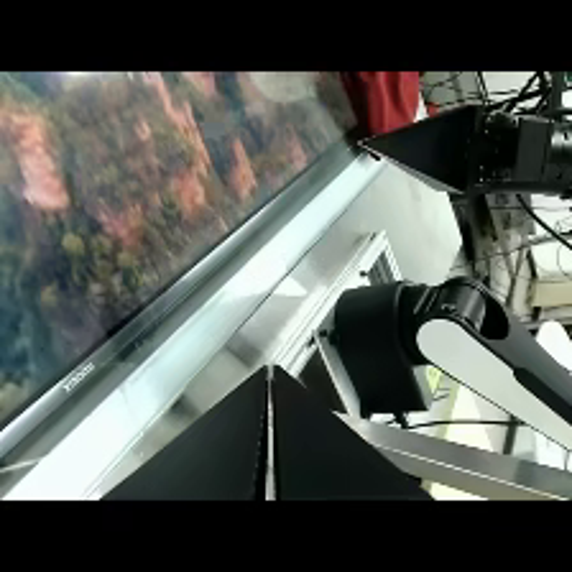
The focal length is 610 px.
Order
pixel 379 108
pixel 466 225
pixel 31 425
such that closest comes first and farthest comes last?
pixel 31 425
pixel 379 108
pixel 466 225

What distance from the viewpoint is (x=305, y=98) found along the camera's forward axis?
729mm

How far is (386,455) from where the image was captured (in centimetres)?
42.9

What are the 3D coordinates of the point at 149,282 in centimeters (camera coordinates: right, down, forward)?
(-9.4, -1.1, 49.2)

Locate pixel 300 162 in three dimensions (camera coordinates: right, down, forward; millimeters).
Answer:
(38, -153, 704)

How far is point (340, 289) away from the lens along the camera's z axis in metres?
0.680

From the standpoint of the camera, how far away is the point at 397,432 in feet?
1.461

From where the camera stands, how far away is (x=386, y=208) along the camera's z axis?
2.888 feet

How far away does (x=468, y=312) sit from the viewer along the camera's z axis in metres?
0.560

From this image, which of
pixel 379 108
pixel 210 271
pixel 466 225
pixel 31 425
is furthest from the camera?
pixel 466 225

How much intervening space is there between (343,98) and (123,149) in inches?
16.46

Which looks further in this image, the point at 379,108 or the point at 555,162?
the point at 379,108

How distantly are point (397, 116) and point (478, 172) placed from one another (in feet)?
1.430

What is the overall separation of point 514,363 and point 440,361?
0.067 m

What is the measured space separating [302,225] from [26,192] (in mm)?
332

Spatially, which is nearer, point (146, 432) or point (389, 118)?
point (146, 432)

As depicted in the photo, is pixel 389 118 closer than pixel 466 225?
Yes

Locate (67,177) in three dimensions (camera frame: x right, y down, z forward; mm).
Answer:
(-142, -85, 438)

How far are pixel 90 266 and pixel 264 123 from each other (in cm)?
28.9

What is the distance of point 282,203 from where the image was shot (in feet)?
2.173

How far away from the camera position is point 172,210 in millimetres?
523

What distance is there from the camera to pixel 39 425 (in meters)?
0.391

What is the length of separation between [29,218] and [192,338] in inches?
6.18
